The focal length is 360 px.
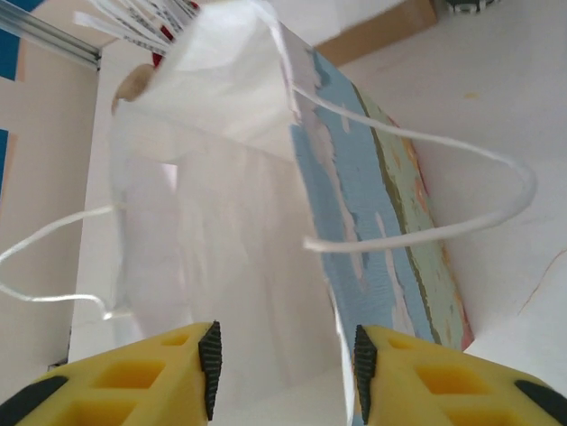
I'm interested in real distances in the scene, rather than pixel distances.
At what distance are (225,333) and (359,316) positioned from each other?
0.134 m

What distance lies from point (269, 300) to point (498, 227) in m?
0.218

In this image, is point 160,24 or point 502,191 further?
point 160,24

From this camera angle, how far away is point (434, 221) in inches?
13.87

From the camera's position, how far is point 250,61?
0.221m

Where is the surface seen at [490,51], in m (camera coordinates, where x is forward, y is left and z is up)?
(0.342, -0.202, 0.157)

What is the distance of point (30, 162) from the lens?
2.474 feet

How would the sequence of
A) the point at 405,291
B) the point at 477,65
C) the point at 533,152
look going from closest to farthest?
the point at 405,291 < the point at 533,152 < the point at 477,65

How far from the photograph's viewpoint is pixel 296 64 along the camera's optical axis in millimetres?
182

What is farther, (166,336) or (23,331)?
(23,331)

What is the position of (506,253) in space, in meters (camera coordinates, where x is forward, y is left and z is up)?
(0.315, -0.200, -0.036)

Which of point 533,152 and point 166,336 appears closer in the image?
point 166,336

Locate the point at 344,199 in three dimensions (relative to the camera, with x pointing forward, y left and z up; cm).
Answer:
(18.3, -3.2, 0.7)

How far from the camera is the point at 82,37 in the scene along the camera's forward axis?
805 mm

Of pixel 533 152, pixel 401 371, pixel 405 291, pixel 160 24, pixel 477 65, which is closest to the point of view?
pixel 401 371

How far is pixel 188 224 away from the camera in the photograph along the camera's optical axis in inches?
10.10

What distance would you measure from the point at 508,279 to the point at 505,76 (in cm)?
19.0

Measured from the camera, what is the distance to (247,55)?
21.3 cm

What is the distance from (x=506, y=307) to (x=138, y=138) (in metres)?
0.331

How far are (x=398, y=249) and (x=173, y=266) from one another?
146 mm

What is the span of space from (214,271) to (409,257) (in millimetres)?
138

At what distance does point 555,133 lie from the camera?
30.5 centimetres

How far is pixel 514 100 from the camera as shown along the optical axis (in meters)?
0.326
